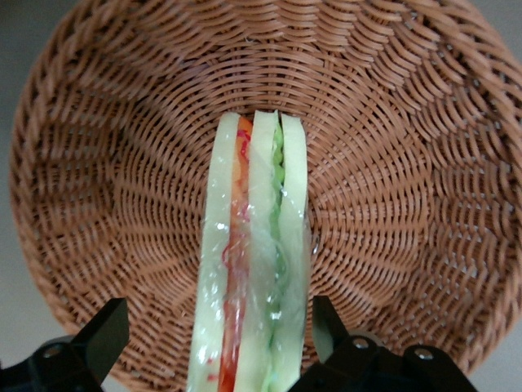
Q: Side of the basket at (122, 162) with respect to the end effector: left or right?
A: Left.
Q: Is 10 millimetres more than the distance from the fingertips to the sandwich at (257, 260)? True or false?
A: False.
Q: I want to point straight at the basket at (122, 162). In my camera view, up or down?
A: Up.
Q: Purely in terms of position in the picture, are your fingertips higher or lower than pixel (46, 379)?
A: Higher.
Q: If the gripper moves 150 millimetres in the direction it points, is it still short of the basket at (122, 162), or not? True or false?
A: False.
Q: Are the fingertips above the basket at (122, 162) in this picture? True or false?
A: False.
